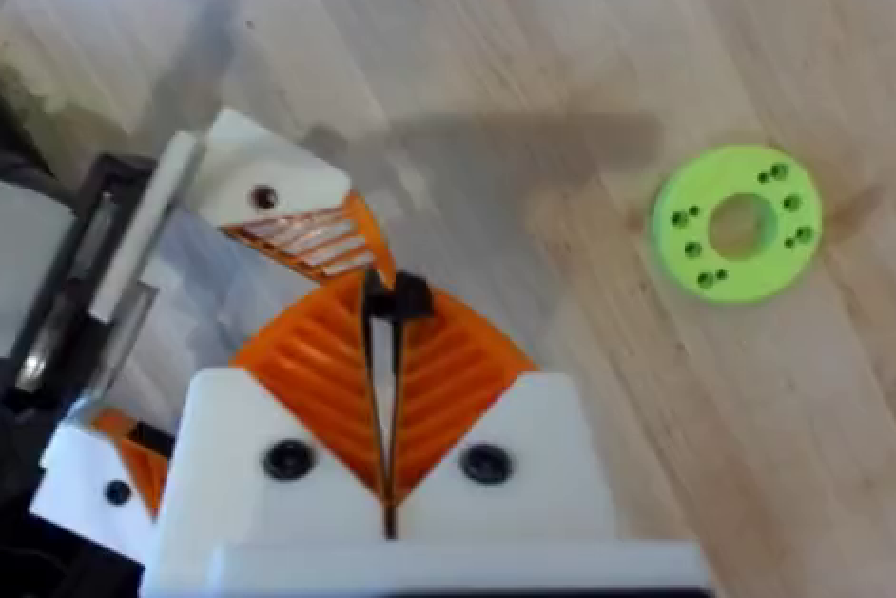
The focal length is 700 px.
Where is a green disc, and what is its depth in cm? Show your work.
Position in the image: (756, 172)
Opposite edges: (653, 224), (820, 224)
Size in the image = 820 - 653 = 167 px
Real size ≈ 9.0 cm
Depth = focal length · real size / size in the image = 700 · 9.0 / 167 = 37.7 cm
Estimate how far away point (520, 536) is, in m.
0.12
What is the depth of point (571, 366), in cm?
42.8
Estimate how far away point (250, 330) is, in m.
0.44
